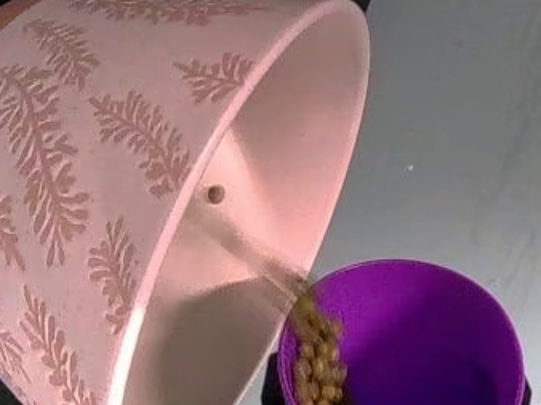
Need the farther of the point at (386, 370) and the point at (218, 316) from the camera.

the point at (218, 316)

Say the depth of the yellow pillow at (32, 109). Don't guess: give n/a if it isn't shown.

n/a

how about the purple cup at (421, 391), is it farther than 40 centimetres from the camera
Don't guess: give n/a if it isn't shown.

no

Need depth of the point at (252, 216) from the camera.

23.2 centimetres

